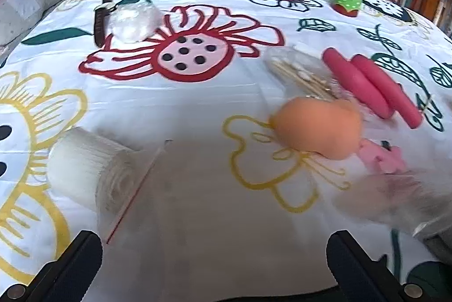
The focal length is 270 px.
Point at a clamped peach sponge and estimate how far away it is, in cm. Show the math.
Location: (324, 127)
Endpoints: (315, 152), (318, 99)
Apparent size = √((318 − 315)² + (152 − 99)²) = 53 px
Physical size ≈ 3.3 cm
Distance = focal length × physical size / apparent size = 270 × 3.3 / 53 = 16.8 cm
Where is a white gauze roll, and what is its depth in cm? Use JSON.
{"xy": [92, 169], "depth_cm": 11.8}
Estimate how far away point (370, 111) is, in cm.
18.6
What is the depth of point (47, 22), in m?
0.30
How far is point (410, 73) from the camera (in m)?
0.26
